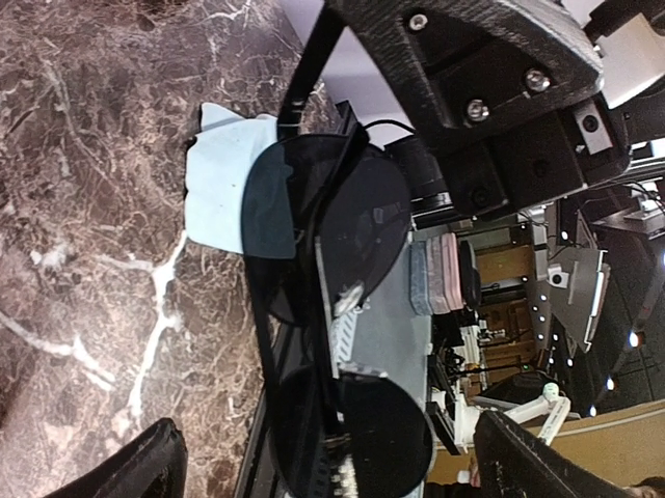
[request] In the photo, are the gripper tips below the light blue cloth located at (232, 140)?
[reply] Yes.
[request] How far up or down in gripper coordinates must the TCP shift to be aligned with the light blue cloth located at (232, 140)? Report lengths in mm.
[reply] Shift 59 millimeters up.
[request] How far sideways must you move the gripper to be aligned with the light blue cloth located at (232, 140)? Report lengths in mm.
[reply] It comes to 73 millimeters left.
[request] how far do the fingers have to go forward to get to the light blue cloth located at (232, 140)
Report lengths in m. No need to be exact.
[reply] The light blue cloth located at (232, 140): 0.20 meters.
